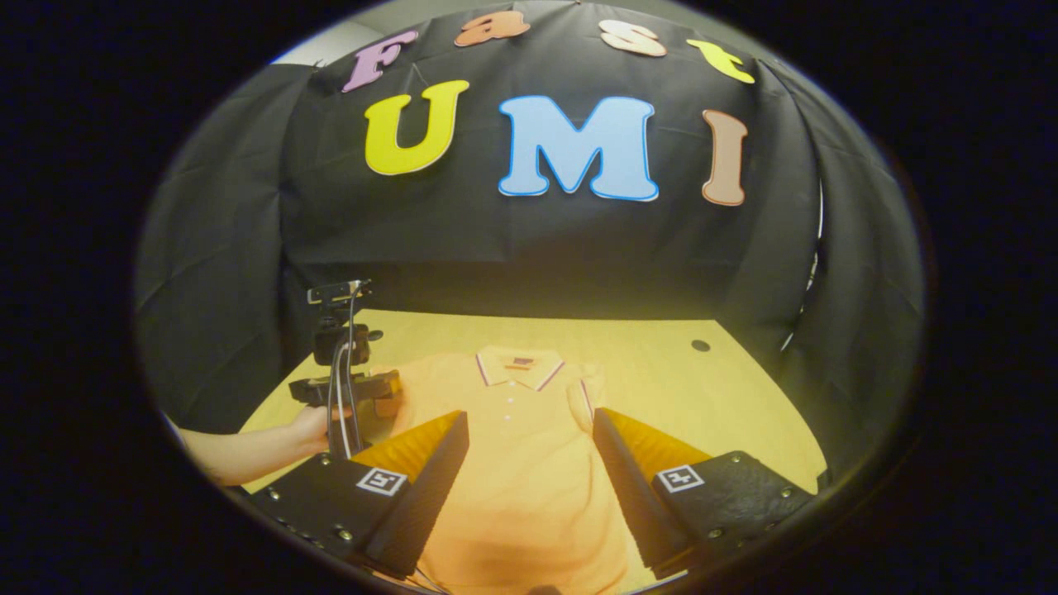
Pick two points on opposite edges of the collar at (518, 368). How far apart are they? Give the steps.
True size ~ 15.2 cm
Endpoints: (478, 365), (557, 372)
Apparent size = sqrt((557 - 478)**2 + (372 - 365)**2) = 79 px
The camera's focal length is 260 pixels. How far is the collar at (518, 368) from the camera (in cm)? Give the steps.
Depth = focal length * true size / apparent size = 260 * 15.2 / 79 = 50.0 cm
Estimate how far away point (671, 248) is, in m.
0.566
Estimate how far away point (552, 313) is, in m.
0.680
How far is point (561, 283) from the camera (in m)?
0.634
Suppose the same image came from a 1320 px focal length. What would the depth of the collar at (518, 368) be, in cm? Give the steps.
Depth = focal length * true size / apparent size = 1320 * 15.2 / 79 = 254.0 cm
